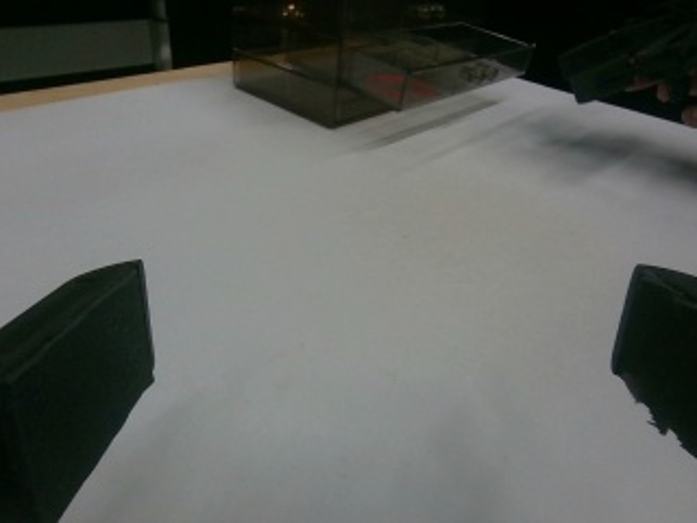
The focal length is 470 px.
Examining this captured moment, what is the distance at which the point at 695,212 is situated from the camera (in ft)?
1.157

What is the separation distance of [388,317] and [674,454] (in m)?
0.122

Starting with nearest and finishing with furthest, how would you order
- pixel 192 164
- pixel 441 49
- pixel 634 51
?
pixel 192 164 < pixel 634 51 < pixel 441 49

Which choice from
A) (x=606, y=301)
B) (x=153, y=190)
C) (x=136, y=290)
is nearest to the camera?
(x=136, y=290)

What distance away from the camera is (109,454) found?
15.3 centimetres

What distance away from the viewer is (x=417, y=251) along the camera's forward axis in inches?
10.59

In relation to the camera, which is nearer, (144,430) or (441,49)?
(144,430)

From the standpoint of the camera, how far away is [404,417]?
17.9cm

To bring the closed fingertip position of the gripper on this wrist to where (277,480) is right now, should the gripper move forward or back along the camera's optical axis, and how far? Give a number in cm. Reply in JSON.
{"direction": "forward", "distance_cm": 4.0}

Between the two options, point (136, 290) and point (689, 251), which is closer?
point (136, 290)

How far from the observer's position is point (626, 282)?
267 millimetres

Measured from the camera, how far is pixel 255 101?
438mm

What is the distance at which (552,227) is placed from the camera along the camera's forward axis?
1.011 ft

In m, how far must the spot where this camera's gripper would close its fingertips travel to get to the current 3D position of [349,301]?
0.115

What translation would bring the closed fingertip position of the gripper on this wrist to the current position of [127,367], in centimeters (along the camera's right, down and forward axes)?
(-4.5, 1.1, -3.3)

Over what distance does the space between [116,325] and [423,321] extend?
0.540 feet

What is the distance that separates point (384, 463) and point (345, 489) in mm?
17

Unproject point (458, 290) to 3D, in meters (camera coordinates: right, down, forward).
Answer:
(0.056, 0.015, 0.244)

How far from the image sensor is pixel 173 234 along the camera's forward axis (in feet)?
0.837

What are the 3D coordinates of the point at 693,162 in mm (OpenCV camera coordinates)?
(315, -90, 435)

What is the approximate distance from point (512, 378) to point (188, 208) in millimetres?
199

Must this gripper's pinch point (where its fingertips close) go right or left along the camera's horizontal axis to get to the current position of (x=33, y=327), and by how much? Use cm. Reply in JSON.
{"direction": "left", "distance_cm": 5.1}

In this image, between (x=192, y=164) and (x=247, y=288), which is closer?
(x=247, y=288)

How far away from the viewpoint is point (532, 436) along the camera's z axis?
0.178 metres

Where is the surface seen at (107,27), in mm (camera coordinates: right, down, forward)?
(-763, -742, 1471)

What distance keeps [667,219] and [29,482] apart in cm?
39.1
